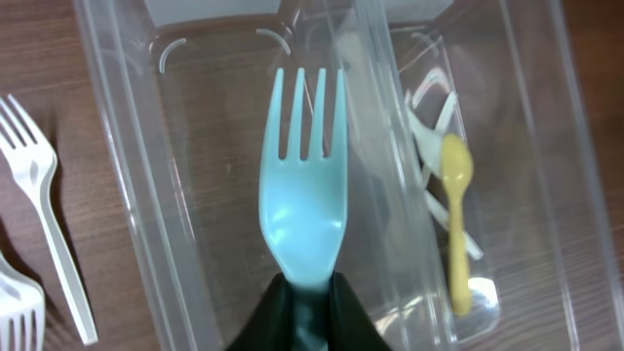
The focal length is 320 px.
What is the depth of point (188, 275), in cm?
23.2
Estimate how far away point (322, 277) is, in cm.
8.8
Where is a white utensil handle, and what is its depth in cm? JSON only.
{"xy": [59, 250], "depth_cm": 21.1}
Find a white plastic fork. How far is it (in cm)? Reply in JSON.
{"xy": [22, 297], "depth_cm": 20.2}
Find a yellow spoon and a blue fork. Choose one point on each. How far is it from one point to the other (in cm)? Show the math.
Yellow spoon: at (458, 167), depth ~ 26.7 cm
Blue fork: at (302, 183), depth ~ 9.4 cm
Offset in the image plane ~ 12.7 cm
Depth offset = 26.7 - 9.4 = 17.3 cm
Straight-line distance = sqrt(offset in the image plane**2 + depth offset**2) = sqrt(12.7**2 + 17.3**2) = 21.5 cm
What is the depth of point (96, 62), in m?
0.222
